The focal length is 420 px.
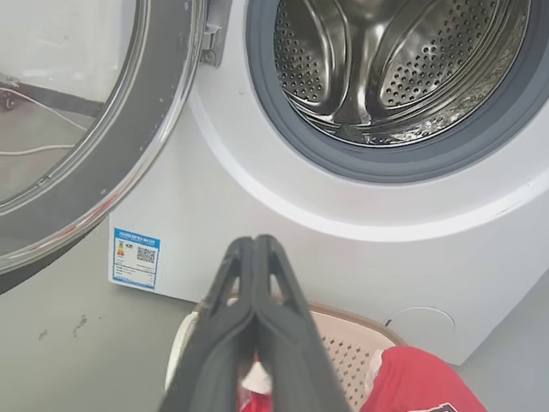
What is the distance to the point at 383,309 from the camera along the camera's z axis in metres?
0.64

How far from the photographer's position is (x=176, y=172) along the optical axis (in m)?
0.54

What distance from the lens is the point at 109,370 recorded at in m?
0.58

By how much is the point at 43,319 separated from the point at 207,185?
0.33 metres

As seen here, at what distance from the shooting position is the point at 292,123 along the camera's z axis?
1.665 ft

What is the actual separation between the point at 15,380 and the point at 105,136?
39.8 centimetres

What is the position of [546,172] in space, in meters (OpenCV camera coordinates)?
(0.329, -0.040, 0.504)

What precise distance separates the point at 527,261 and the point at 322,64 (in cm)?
51.0

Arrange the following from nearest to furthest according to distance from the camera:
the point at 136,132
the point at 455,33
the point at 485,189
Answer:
the point at 136,132 < the point at 485,189 < the point at 455,33

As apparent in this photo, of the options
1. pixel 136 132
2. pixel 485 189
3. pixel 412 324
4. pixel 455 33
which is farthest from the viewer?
pixel 455 33

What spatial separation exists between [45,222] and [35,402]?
1.134 feet

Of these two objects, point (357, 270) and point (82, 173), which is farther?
point (357, 270)

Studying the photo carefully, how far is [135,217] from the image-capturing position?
586 mm

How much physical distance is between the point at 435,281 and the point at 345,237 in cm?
15.5

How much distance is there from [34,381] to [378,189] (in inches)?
20.44

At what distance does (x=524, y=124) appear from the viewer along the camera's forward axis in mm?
485

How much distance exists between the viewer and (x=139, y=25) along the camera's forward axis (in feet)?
1.07

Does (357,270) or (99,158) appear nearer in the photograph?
(99,158)

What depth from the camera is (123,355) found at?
601mm

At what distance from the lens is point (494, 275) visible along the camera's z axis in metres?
0.58

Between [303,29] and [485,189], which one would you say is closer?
[485,189]

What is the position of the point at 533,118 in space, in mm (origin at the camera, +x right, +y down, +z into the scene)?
(297, -100, 479)

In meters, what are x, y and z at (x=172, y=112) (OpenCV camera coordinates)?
(-0.078, -0.071, 0.321)
